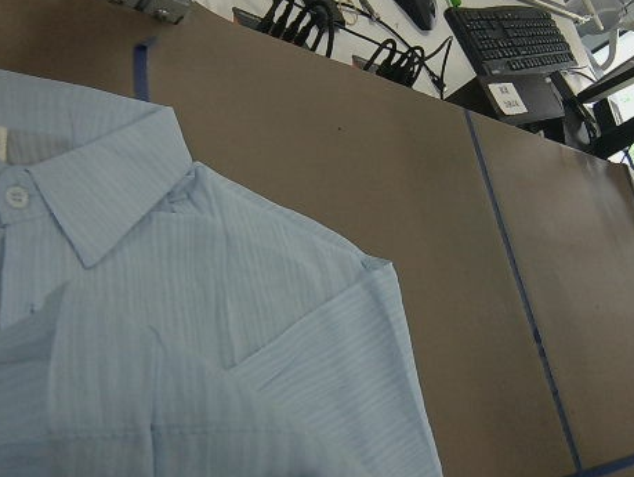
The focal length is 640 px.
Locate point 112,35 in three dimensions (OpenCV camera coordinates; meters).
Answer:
(-0.137, -0.137, 0.437)

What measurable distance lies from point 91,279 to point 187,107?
15.5cm

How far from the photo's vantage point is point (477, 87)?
87.3 cm

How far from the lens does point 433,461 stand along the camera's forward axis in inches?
17.59

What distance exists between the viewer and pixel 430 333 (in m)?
0.523

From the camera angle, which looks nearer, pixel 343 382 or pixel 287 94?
pixel 343 382

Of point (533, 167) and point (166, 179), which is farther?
point (533, 167)

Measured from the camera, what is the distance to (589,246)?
78.9 cm

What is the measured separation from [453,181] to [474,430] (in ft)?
0.825

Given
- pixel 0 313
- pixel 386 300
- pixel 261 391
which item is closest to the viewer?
pixel 0 313

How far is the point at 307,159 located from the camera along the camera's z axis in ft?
1.683

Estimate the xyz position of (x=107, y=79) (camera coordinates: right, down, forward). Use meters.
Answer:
(-0.135, -0.103, 0.419)

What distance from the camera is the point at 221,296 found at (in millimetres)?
404

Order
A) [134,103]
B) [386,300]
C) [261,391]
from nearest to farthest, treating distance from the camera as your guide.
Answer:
[261,391]
[134,103]
[386,300]

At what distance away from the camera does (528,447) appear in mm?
543

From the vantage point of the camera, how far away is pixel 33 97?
38.0 cm

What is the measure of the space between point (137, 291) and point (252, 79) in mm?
216

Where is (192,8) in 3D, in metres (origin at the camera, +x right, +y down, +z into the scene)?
(-0.095, -0.176, 0.497)

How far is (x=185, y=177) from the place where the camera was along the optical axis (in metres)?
0.427

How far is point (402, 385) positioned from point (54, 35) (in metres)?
0.332

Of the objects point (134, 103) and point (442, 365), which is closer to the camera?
point (134, 103)

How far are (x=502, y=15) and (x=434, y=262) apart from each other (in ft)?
2.511

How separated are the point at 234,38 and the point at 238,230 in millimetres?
174
